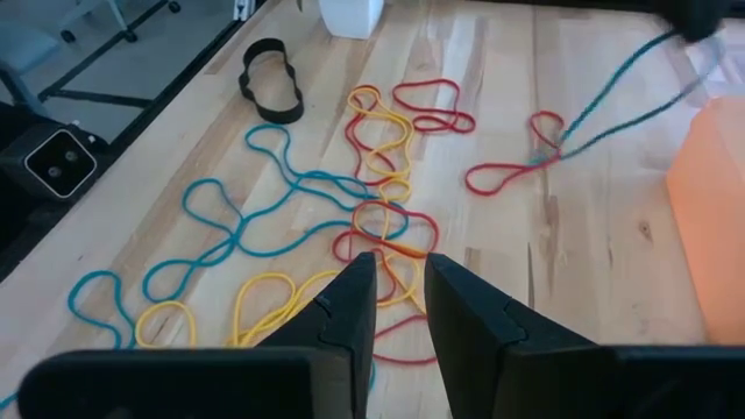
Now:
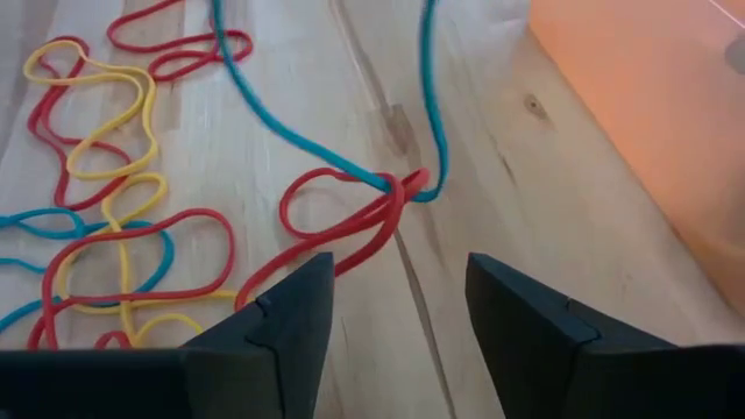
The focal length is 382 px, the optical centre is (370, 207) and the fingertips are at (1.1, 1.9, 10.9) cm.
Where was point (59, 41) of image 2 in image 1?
[367, 88]
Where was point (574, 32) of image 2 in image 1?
[692, 196]
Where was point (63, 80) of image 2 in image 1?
[364, 111]
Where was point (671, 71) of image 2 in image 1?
[736, 243]
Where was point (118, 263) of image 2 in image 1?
[384, 220]
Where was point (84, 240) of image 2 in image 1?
[371, 201]
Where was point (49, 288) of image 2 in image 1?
[355, 218]
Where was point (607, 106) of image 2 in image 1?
[696, 249]
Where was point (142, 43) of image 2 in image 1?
[411, 103]
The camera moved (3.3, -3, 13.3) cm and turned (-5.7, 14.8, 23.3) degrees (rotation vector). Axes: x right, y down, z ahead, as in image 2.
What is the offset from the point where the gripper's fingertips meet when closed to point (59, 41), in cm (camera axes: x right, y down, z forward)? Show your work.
Match in image 1: (367, 88)
Lens distortion: small
Without the rotation = (367, 88) rotated by (5.7, -14.8, -23.3) degrees = (206, 71)
Parallax in x = 206 - 59 = 147 px
Pixels from centre = 206 - 370 = -164 px
Depth = (focal length · move right - pixels from centre · move ahead) / parallax = (382 · 3.3 - (-164) · 13.3) / 147 = (1260.6 - (-2181.2)) / 147 = 3441.8 / 147 = 23.4 cm
Right of the camera ≈ -19.3 cm
Down from the camera ≈ -10.3 cm
From the fingertips = (right, down, depth) - fingertips = (-19.3, -10.3, 23.4) - (1.1, 1.9, 10.9) = (-20.4, -12.2, 12.5) cm
Would closing now pinch that exact spot? no
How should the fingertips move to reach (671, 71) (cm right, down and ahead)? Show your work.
Match in image 1: (736, 243)
Lens distortion: small
Without the rotation = (736, 243) rotated by (5.7, -14.8, -23.3) degrees = (567, 97)
Parallax in x = 567 - 671 = -104 px
Pixels from centre = 567 - 370 = 197 px
Depth = (focal length · move right - pixels from centre · move ahead) / parallax = (382 · 3.3 - 197 · 13.3) / (-104) = (1260.6 - 2620.1) / (-104) = -1359.5 / (-104) = 13.1 cm
Right of the camera ≈ 10.5 cm
Down from the camera ≈ -4.7 cm
From the fingertips = (right, down, depth) - fingertips = (10.5, -4.7, 13.1) - (1.1, 1.9, 10.9) = (9.4, -6.6, 2.2) cm
Would closing now pinch that exact spot? no
